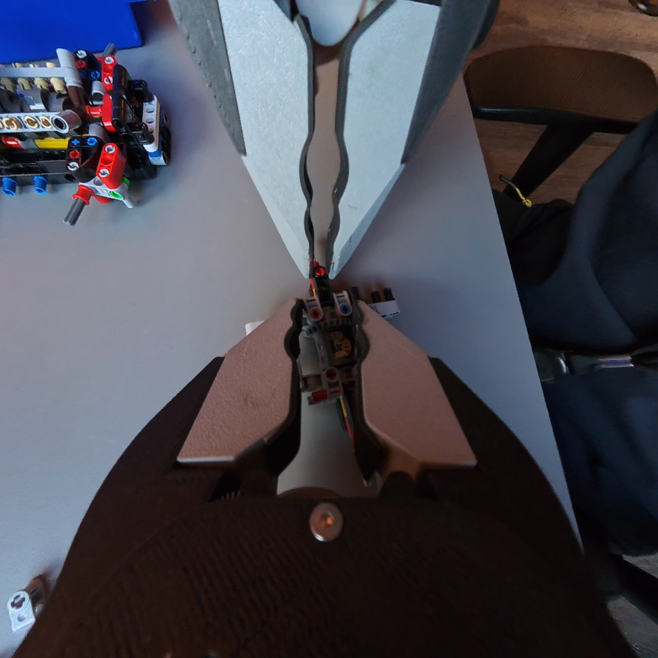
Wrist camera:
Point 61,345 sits 14.5 cm from the camera.
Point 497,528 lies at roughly 5.2 cm from the camera.
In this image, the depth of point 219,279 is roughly 16.6 cm.
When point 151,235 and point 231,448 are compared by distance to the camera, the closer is point 231,448.
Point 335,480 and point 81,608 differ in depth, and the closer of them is point 81,608.
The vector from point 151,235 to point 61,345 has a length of 7.7 cm.
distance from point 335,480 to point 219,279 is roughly 13.2 cm
